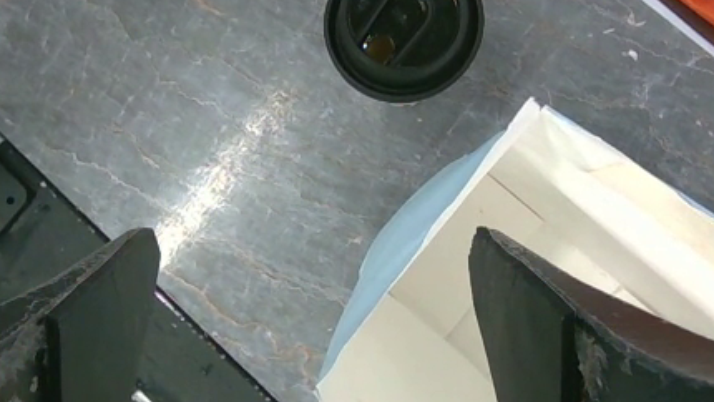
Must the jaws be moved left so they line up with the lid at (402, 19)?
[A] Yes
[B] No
B
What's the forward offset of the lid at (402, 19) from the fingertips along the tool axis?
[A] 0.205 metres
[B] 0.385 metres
A
